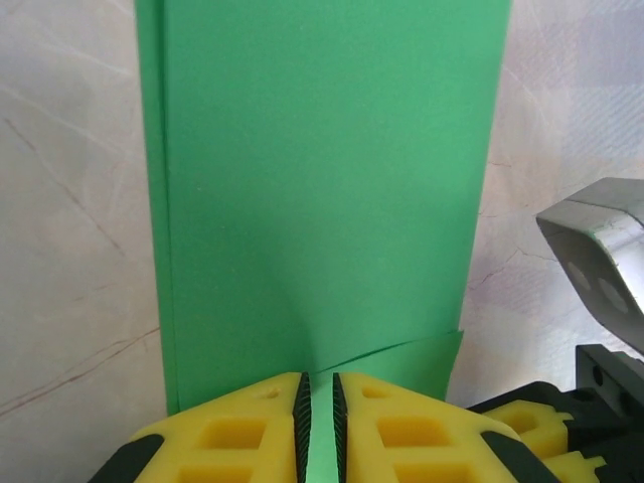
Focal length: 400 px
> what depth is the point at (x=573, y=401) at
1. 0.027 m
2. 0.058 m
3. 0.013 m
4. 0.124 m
4.
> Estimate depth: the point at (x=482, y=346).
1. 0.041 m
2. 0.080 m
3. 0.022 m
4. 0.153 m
4.
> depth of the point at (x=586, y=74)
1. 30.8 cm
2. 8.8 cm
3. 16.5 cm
3.
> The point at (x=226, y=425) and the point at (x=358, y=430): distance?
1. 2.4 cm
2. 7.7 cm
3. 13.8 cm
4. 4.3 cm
1.
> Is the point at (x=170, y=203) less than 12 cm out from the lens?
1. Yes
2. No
1.
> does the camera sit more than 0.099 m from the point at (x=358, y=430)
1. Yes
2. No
2.
